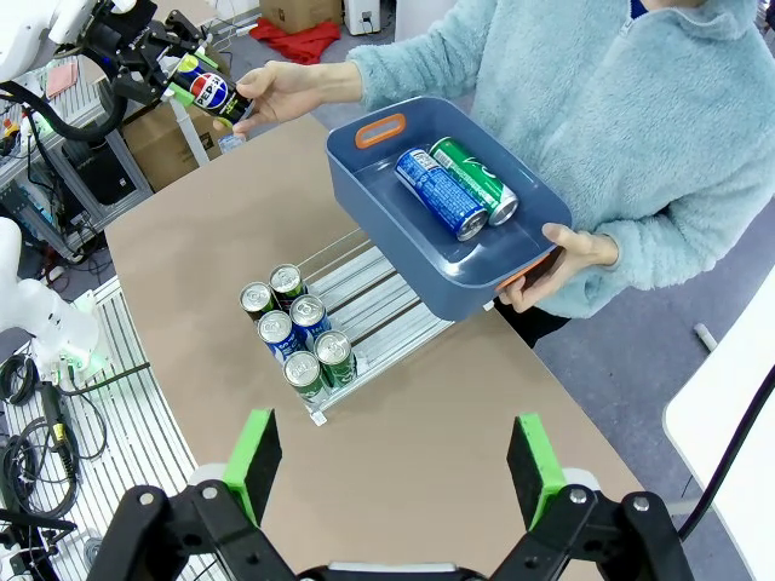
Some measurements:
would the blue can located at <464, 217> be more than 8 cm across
No.
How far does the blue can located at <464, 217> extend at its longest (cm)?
14.2 cm.
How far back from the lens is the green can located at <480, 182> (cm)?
52.7 cm.
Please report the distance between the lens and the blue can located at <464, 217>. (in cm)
50.8 cm.
